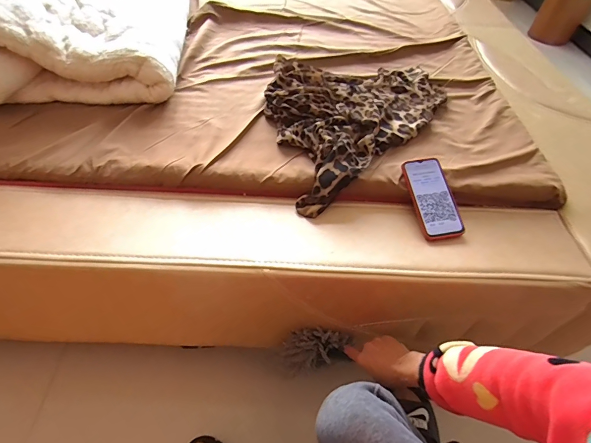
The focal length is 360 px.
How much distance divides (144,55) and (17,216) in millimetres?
441

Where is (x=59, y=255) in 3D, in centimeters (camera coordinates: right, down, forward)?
(-38.7, 5.6, 58.9)

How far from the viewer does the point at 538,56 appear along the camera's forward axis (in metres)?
1.256

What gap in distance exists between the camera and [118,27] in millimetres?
914

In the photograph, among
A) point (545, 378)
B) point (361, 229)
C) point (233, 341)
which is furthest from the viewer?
point (233, 341)

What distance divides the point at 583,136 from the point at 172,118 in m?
1.040

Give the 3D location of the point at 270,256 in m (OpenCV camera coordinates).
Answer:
(-0.044, 0.062, 0.627)

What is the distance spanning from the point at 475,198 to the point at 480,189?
0.021m

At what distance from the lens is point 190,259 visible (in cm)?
59.5

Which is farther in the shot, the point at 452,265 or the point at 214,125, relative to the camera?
the point at 214,125

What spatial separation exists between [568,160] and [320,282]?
0.679 meters

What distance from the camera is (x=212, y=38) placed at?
1.151m

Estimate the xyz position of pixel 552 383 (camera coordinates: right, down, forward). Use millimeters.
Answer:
(254, 161, 356)

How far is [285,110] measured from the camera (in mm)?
827

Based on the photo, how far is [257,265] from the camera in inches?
23.55

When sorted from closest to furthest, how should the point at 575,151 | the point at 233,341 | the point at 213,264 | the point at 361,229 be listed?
1. the point at 213,264
2. the point at 361,229
3. the point at 233,341
4. the point at 575,151

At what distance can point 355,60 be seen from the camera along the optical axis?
111.8cm

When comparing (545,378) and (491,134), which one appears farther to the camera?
(491,134)

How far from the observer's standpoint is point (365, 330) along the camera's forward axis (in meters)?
0.716

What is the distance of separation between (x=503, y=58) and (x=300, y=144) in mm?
919

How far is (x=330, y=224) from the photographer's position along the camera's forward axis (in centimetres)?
67.3

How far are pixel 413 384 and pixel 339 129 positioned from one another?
521mm

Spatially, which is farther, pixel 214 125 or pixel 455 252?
pixel 214 125
